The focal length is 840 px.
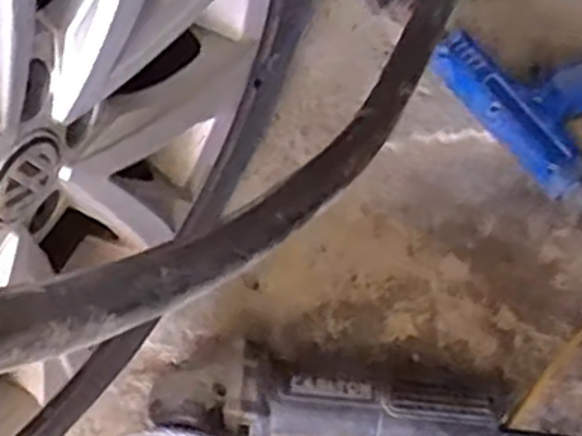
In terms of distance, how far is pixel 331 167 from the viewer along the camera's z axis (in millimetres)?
350

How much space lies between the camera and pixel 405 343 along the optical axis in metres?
0.708

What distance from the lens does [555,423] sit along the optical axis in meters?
0.681

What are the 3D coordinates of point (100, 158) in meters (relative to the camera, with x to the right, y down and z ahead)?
(-0.109, -0.034, 0.473)

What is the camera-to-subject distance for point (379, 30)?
804mm

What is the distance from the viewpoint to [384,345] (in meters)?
0.707

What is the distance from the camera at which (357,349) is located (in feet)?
2.305

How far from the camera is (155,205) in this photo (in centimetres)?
56.4

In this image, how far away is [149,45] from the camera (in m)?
0.446

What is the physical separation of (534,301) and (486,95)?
7.12 inches

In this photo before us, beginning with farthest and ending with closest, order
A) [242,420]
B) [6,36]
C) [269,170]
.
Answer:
[269,170]
[242,420]
[6,36]

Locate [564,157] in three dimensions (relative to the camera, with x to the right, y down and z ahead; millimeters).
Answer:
(226, -50, 723)

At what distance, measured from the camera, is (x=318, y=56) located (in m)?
0.812

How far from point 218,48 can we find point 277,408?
0.264 metres

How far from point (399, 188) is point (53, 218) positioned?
1.189 feet

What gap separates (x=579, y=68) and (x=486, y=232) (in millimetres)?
163

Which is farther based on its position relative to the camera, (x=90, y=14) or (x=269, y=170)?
(x=269, y=170)

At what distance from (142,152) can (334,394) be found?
23.8cm

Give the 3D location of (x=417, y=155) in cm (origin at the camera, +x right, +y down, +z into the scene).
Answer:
(11.3, -5.6, 77.2)

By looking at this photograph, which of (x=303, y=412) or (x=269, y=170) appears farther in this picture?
(x=269, y=170)

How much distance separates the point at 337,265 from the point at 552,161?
19.6cm

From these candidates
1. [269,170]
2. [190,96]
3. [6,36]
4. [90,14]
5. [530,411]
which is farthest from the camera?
[269,170]

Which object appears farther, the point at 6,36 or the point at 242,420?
the point at 242,420
